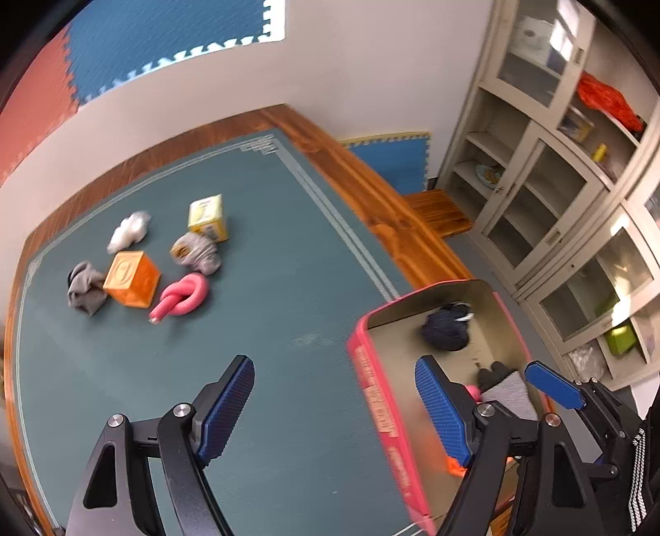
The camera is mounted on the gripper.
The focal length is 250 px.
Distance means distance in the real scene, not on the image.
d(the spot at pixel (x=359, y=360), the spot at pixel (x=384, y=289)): 10.7 centimetres
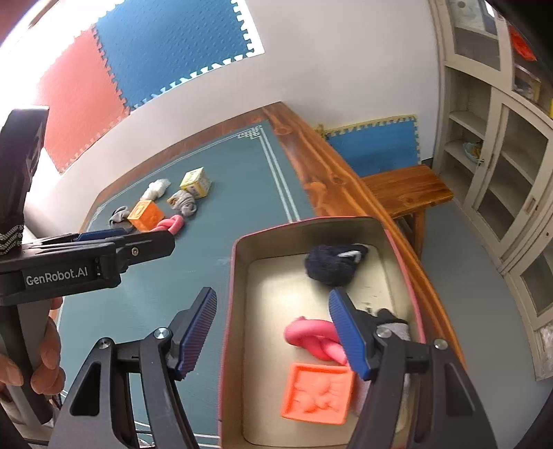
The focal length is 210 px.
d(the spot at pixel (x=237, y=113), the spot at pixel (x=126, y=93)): 49.9 centimetres
